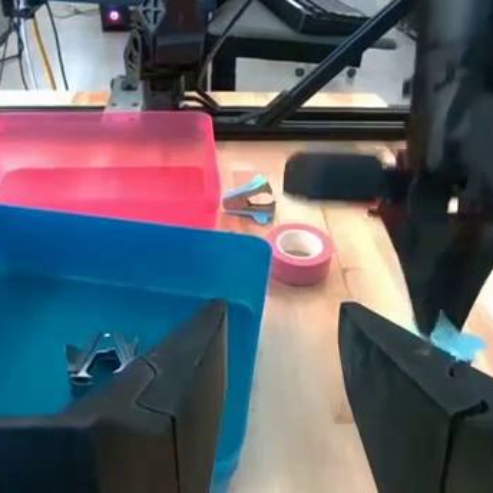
To spot the remover near (101, 356) near the end of an edge-to-edge sweep of the photo, should the sweep begin at the left or right edge?
Right.

Scanning the picture left to right like English text, which would you reach first, the pink roll near (301, 252) or the remover near (101, 356)?
The remover.

If the arm jogs its gripper a bit to the right in the camera image, does that move it away from or toward the pink roll near (301, 252)?
Toward.

